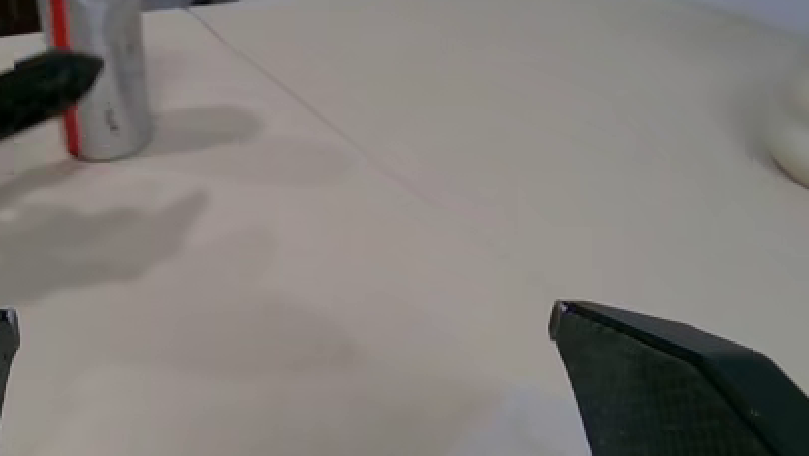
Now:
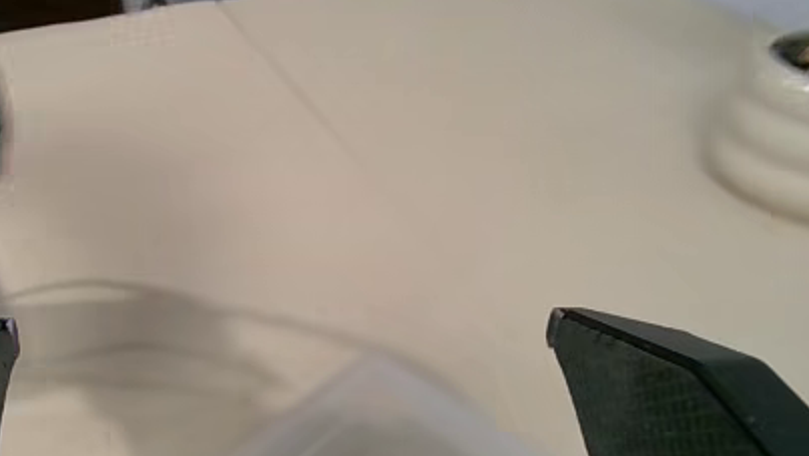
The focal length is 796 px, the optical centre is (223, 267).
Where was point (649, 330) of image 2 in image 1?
on the gripper
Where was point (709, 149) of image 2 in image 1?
[763, 138]
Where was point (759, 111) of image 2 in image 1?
out of view
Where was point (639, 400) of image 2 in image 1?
on the gripper
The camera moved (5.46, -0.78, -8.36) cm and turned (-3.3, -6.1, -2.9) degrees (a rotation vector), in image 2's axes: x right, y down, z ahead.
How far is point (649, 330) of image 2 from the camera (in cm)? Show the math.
Same point in image 1: it moves with the camera, so can't triangulate
Depth by eye ≈ 8.8 cm
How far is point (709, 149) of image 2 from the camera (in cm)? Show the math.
Same point in image 1: (763, 138)
Lens distortion: too large to triangulate
Depth by eye ≈ 49.6 cm
